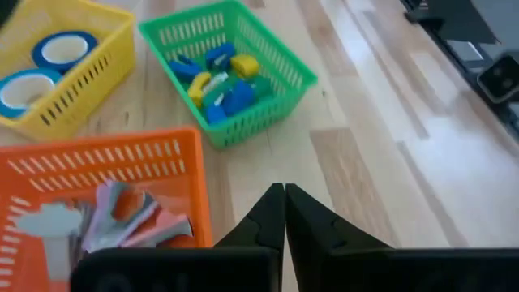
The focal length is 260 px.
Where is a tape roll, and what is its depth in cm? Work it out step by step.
Location: (60, 51)
Edges: (40, 67), (84, 31)
Size in the image = sqrt((84 - 40)^2 + (67 - 31)^2) = 57 px
Actual size: about 6.0 cm
Depth = focal length * actual size / size in the image = 260 * 6.0 / 57 = 27.4 cm
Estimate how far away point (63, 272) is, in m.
0.17
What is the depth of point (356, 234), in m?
0.07
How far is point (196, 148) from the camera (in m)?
0.19
